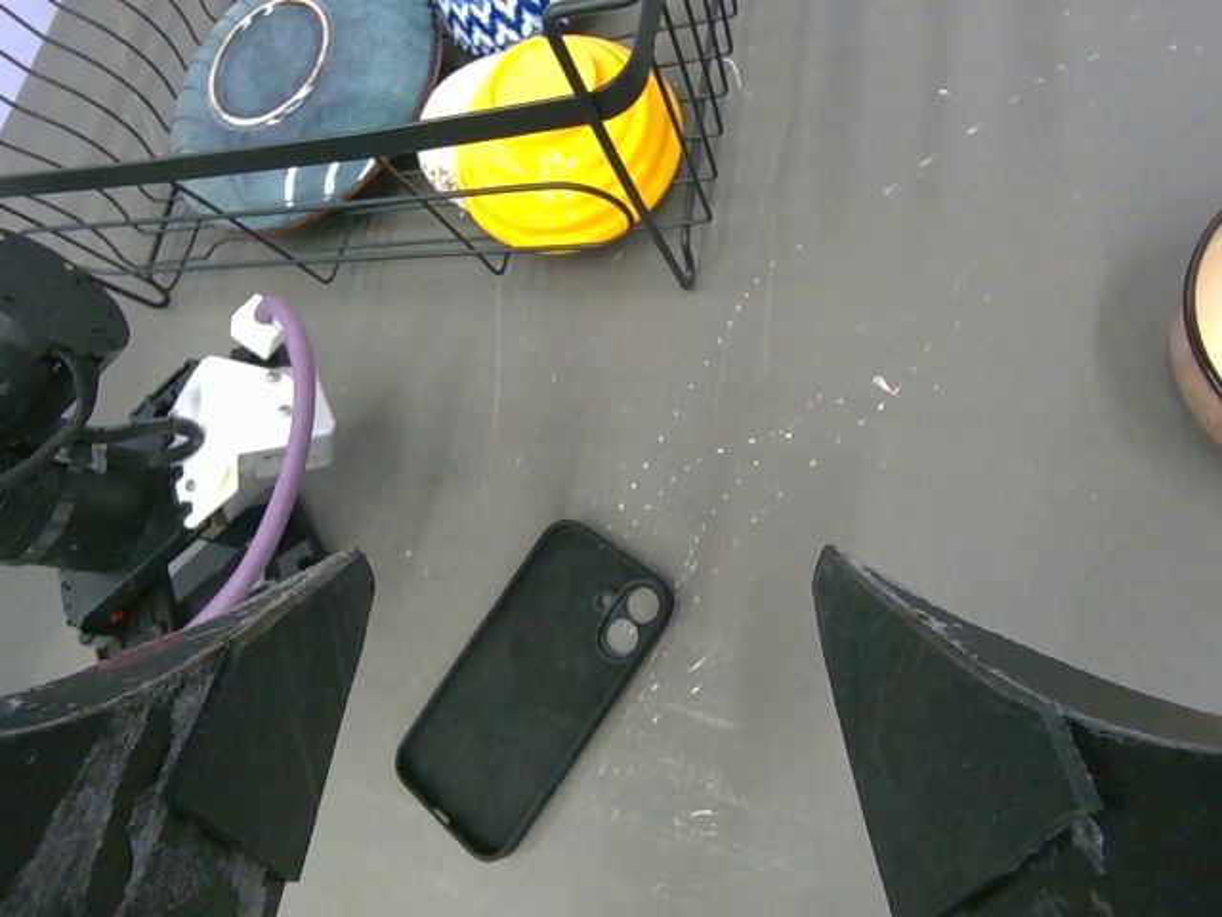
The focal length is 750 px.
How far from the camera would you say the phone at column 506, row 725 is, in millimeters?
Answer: The depth is 356 mm.
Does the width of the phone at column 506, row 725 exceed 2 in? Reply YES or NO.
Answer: YES.
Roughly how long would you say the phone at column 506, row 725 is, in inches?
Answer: I'd guess 6.0 in.
